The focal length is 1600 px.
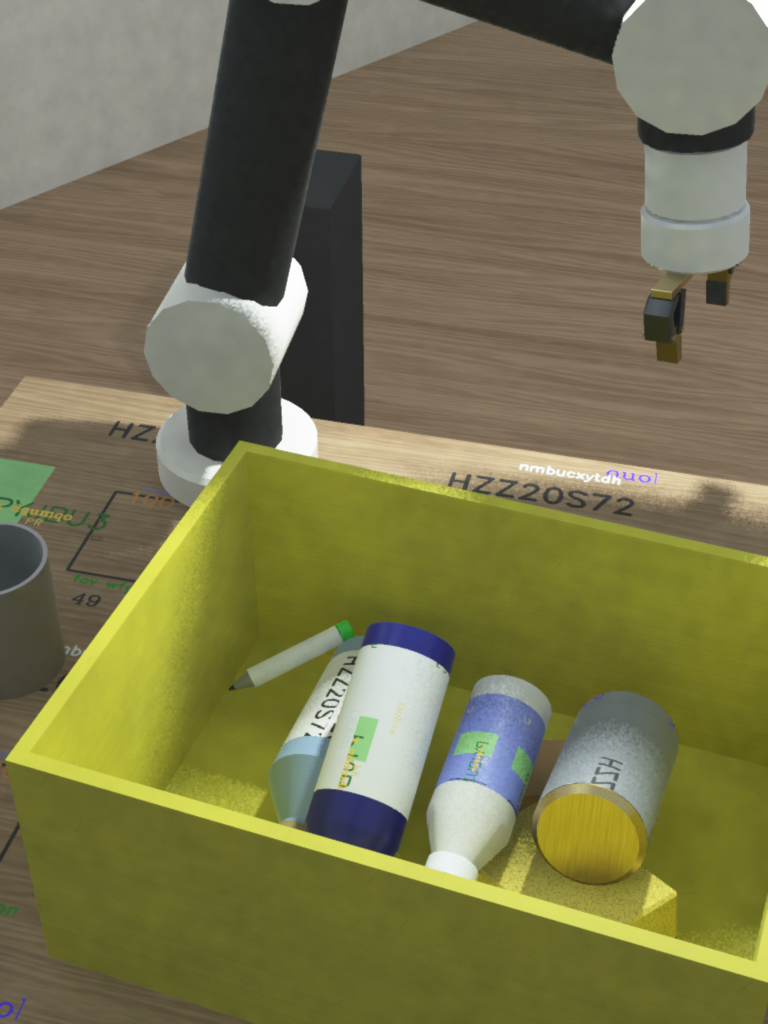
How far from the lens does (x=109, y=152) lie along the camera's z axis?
3642mm

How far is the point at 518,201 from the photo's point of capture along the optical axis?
3524 mm

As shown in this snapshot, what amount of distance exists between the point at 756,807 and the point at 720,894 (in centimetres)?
7.7

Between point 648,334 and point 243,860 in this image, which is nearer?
point 243,860

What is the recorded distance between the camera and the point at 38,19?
10.987 ft

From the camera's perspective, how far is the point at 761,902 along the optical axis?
3.176 feet

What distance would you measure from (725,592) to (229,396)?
1.364ft

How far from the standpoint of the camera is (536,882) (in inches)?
36.04

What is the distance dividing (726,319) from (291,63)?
2.23m

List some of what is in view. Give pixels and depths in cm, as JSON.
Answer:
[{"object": "can", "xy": [606, 789], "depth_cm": 88.3}]

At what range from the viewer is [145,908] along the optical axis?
34.44 inches

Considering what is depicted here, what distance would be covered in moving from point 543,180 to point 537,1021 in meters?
2.98

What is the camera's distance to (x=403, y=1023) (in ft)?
2.80

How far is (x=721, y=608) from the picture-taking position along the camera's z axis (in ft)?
3.24

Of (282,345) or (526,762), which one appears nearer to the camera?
(526,762)

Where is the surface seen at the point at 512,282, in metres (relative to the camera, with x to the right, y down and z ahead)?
(0.262, -0.468, 3.255)

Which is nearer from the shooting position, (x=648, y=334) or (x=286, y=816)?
(x=286, y=816)

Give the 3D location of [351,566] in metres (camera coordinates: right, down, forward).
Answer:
(-0.022, 0.037, 1.076)
